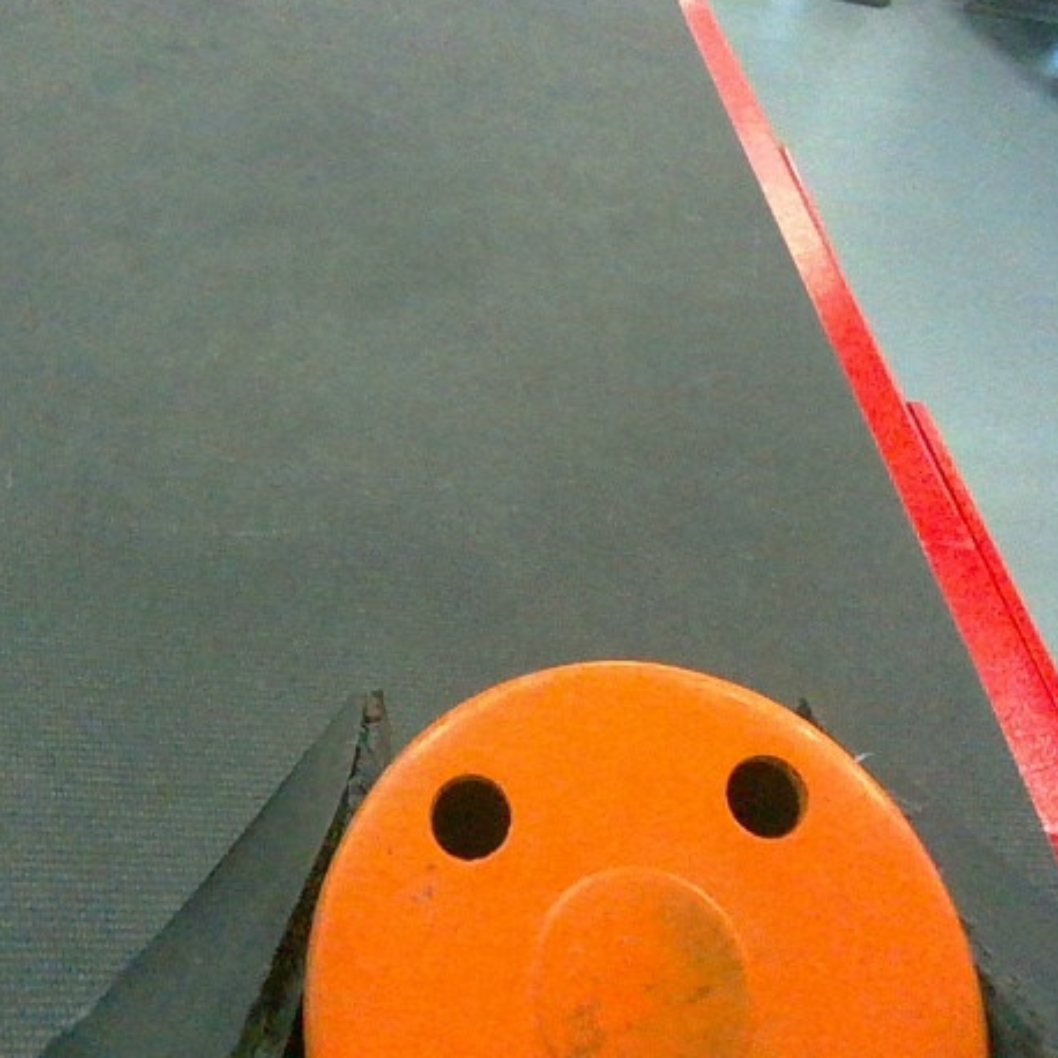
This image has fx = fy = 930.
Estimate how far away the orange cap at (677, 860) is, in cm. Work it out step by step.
Actual size ≈ 4.3 cm
Edge pixels: (333, 860), (929, 860)
Apparent size = 929 − 333 = 596 px
Depth = focal length × actual size / apparent size = 930 × 4.3 / 596 = 6.7 cm
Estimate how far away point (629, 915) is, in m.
0.07
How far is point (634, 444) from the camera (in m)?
0.40
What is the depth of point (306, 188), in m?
0.50
